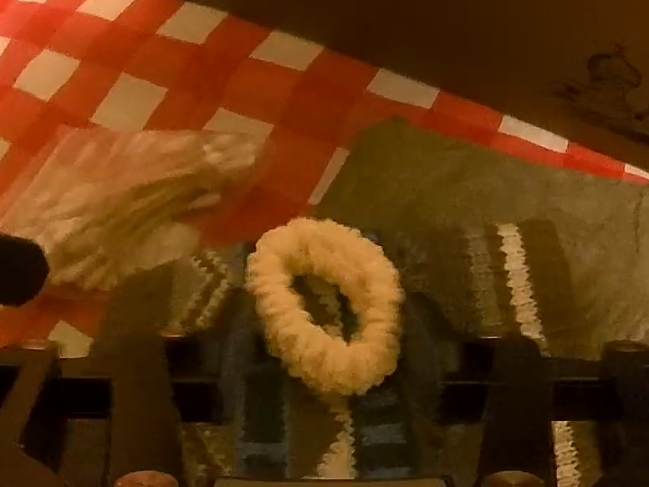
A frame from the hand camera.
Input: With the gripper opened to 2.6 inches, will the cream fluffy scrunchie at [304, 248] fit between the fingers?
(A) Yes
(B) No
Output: A
